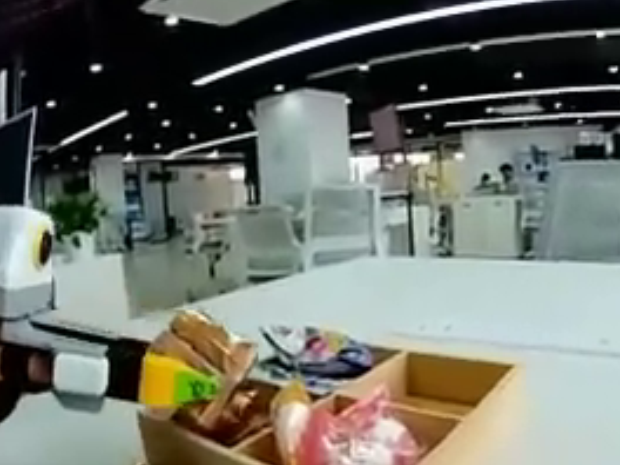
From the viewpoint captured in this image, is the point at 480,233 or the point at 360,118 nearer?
the point at 480,233

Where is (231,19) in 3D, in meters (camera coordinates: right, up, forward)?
(-0.705, 1.758, 3.819)

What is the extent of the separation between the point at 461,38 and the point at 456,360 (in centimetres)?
532.5

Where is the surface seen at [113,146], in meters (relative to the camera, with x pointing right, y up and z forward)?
(-2.460, 1.086, 5.765)

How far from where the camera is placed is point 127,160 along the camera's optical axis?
5.754m

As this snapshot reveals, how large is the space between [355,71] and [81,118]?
3.457 m

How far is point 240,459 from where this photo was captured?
0.243 meters

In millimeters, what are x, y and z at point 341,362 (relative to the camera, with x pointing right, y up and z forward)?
(23, -99, 366)

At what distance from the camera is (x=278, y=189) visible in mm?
5527

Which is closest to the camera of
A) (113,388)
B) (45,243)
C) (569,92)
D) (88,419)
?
(113,388)

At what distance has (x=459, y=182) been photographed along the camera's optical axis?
5611 millimetres

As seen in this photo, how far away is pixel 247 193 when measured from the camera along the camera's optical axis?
577.9 centimetres

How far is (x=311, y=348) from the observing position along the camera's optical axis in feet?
1.256

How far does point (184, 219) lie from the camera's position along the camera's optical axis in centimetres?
578.7

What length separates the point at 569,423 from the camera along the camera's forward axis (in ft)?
1.017

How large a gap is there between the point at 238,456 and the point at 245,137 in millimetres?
5702

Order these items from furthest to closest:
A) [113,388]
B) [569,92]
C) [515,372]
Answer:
[569,92] → [515,372] → [113,388]

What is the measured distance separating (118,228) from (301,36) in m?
3.041

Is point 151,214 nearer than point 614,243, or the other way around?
point 614,243

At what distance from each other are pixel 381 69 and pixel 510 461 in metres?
5.948

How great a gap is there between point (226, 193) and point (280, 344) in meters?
5.531

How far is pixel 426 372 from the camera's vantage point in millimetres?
380

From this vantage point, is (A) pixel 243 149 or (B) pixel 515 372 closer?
(B) pixel 515 372
